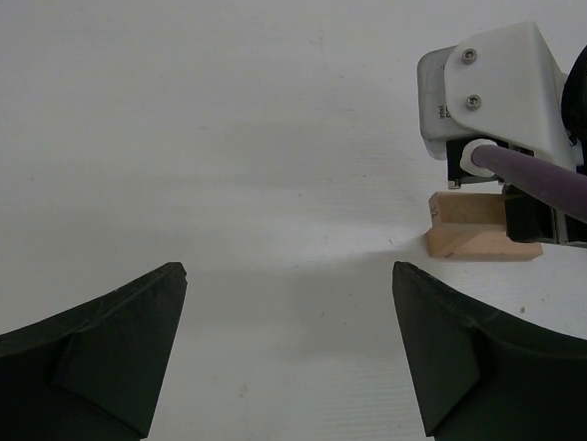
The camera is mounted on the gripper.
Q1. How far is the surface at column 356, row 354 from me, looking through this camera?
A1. approx. 31.0 cm

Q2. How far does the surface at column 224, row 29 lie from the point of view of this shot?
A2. approx. 43.4 cm

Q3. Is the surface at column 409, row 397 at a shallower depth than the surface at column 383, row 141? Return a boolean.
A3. true

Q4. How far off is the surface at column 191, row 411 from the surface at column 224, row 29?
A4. approx. 38.1 cm

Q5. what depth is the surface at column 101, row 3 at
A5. approx. 43.0 cm

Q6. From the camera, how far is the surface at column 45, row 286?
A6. approx. 30.7 cm

